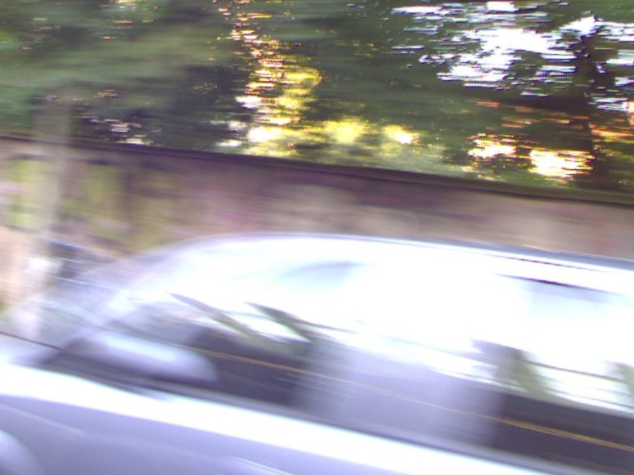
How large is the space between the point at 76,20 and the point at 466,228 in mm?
3546

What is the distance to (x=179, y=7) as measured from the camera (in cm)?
605

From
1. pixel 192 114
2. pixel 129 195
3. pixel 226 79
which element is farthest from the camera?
pixel 192 114

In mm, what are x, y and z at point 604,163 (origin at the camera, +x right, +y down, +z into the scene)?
(2970, -763, 9203)

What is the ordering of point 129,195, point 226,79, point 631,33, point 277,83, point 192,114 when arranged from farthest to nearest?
1. point 277,83
2. point 192,114
3. point 226,79
4. point 129,195
5. point 631,33

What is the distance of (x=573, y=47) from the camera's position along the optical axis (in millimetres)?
7873

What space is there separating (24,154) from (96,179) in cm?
106

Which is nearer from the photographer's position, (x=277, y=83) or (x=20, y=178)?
(x=20, y=178)

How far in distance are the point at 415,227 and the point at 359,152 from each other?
11.0 meters

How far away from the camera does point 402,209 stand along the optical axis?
7165 millimetres

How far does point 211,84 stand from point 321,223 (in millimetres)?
4231

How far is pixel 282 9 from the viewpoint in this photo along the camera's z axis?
5.58 meters

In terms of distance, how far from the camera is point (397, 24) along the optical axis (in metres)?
6.44

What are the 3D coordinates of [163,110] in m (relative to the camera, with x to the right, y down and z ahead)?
(-2.18, -1.74, 11.24)

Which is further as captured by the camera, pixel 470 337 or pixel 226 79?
pixel 226 79

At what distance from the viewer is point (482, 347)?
9.13 ft

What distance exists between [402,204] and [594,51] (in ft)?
12.8

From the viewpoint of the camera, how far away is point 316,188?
24.5 ft

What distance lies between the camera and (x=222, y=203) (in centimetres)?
777

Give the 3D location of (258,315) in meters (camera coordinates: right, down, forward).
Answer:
(-0.29, 0.36, 3.89)

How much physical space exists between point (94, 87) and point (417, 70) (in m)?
2.46

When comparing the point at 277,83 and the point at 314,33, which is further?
the point at 277,83

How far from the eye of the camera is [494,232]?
22.6 ft
